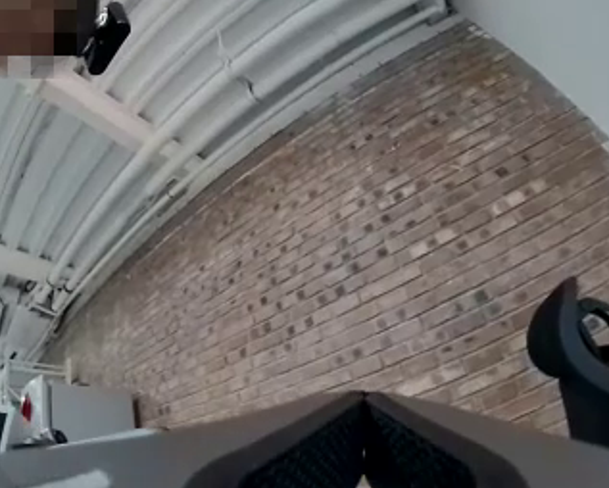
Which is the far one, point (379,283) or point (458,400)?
Point (379,283)
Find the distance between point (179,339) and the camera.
1486 millimeters
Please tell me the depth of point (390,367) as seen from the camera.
837 millimeters
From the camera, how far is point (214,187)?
1766 millimeters
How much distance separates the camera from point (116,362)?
1861 millimeters
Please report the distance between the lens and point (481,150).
889 millimeters
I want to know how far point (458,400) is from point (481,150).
848 millimeters
